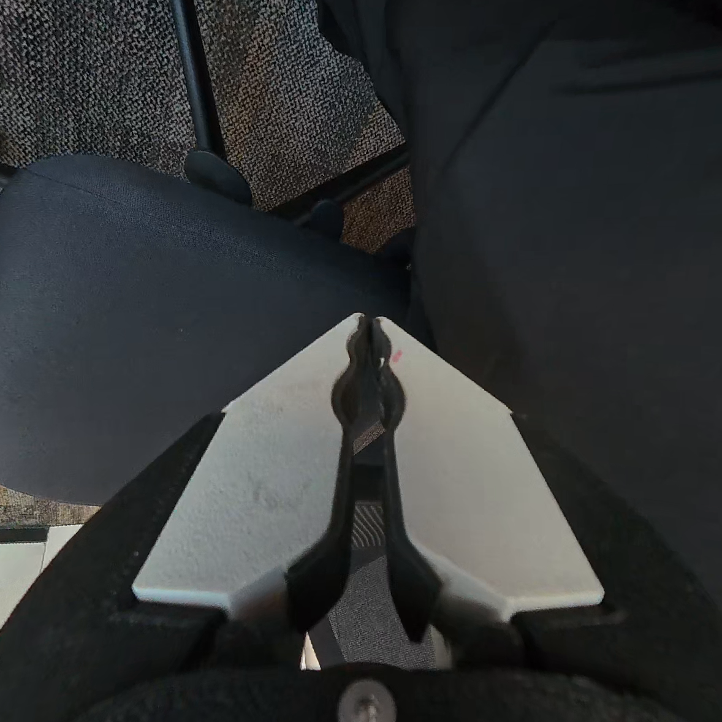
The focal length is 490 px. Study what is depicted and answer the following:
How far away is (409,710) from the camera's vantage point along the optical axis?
0.049 meters

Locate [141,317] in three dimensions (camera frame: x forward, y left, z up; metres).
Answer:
(0.401, 0.176, 0.035)

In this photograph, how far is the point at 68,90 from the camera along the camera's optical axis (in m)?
0.693

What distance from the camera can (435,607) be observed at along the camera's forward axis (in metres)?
0.070

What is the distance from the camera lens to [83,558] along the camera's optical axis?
0.069 metres

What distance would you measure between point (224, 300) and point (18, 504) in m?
1.736

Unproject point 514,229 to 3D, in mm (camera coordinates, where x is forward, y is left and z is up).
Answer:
(204, -64, 55)

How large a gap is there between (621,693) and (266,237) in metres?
0.358

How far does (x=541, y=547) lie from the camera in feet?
0.228

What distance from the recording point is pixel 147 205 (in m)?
0.339

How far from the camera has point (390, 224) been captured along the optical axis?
956mm

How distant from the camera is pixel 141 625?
6.1 cm

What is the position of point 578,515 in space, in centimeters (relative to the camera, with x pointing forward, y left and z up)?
(7.4, -3.3, -2.4)

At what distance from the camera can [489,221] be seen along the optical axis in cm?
21.4
